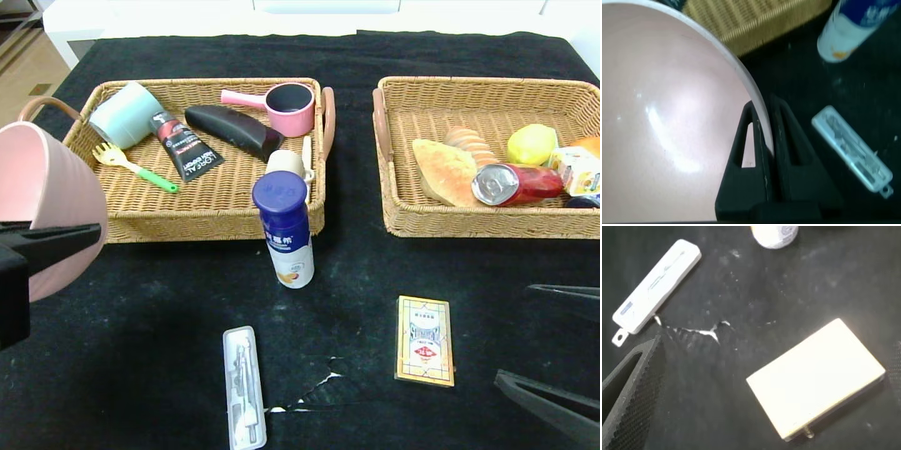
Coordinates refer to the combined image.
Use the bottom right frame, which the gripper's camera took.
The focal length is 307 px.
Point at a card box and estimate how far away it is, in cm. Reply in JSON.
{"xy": [816, 376], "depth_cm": 25.0}
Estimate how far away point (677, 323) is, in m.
0.34
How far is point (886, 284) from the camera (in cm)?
28.2
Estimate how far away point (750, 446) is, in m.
0.26
